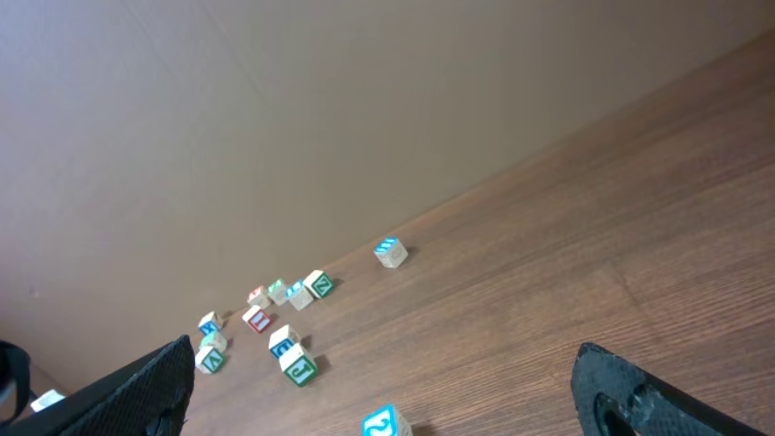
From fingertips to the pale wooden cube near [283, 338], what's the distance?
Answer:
Approx. 0.434 meters.
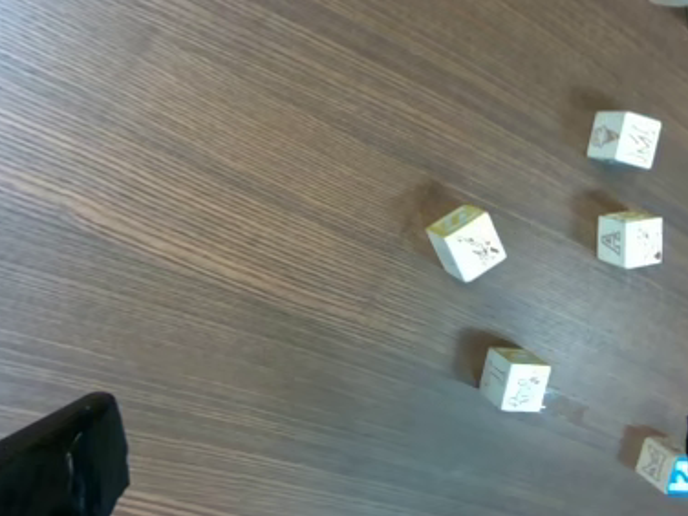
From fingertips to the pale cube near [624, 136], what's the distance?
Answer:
Approx. 0.306 meters.
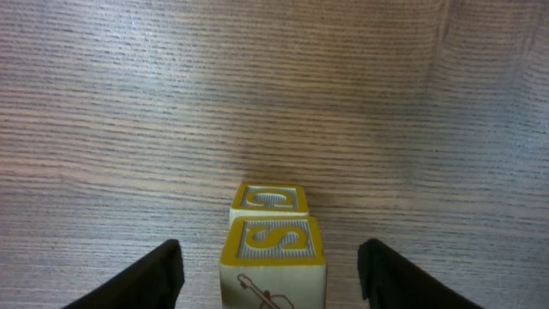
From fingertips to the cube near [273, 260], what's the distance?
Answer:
Approx. 0.017 meters.
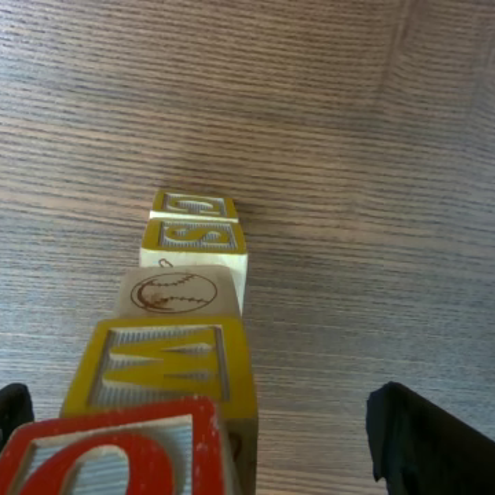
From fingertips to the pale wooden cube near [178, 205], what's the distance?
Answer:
Approx. 0.081 meters.
